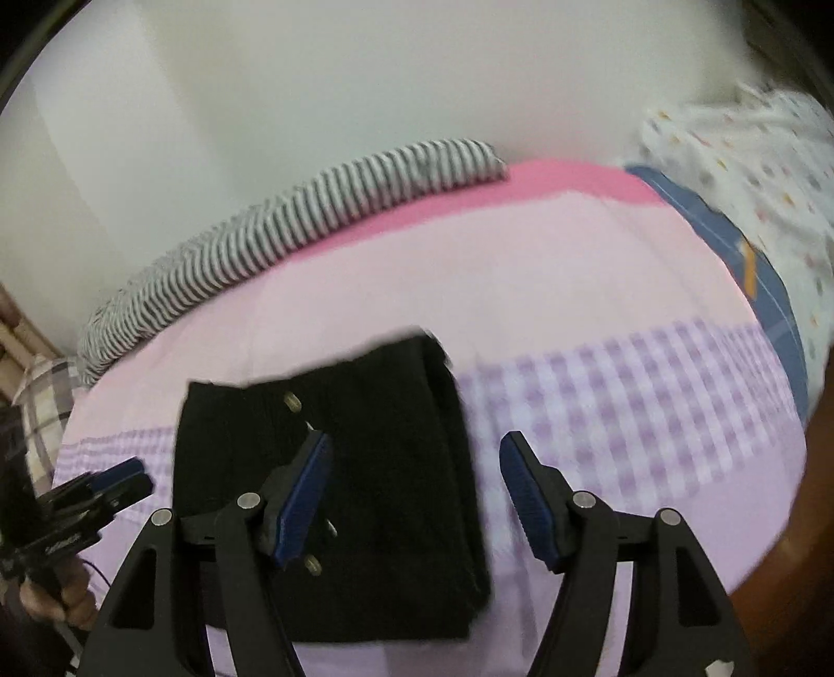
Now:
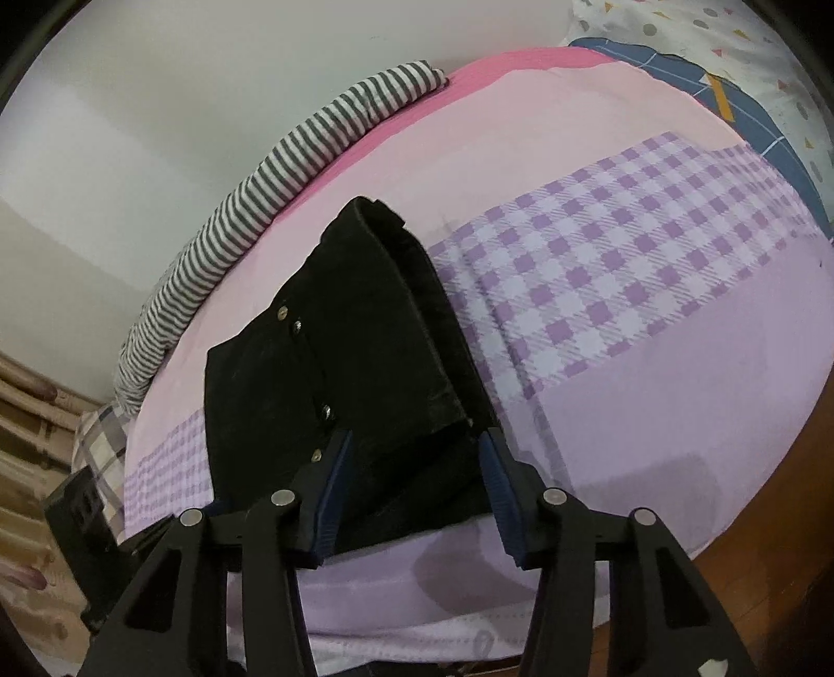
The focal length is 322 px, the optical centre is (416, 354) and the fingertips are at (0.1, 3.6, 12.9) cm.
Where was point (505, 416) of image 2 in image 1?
[493, 567]
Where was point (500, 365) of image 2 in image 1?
[499, 522]
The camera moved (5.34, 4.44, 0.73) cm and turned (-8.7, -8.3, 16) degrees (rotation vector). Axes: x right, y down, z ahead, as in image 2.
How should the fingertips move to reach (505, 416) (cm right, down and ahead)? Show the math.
Match in image 1: (493, 567)
Lens distortion: too large to triangulate
Estimated depth ≈ 15.6 cm
Right of the camera ≈ 4.5 cm
Down from the camera ≈ 3.1 cm
Offset = (right, down, depth) - fingertips = (4.5, 3.1, 15.6) - (0.1, 3.6, 12.9) = (4.4, -0.5, 2.7) cm
Would closing now pinch that exact spot? no
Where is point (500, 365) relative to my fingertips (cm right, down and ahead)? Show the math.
Match in image 1: (499, 522)
Lens distortion: too large to triangulate
Estimated depth ≈ 16.8 cm
Right of the camera = (x - centre x) * depth / focal length = (500 - 416) * 16.8 / 322 = 4.4 cm
Down from the camera = (y - centre y) * depth / focal length = (365 - 354) * 16.8 / 322 = 0.6 cm
Offset = (right, down, depth) - fingertips = (4.4, 0.6, 16.8) - (0.1, 3.6, 12.9) = (4.3, -3.0, 3.9) cm
Would closing now pinch that exact spot? no
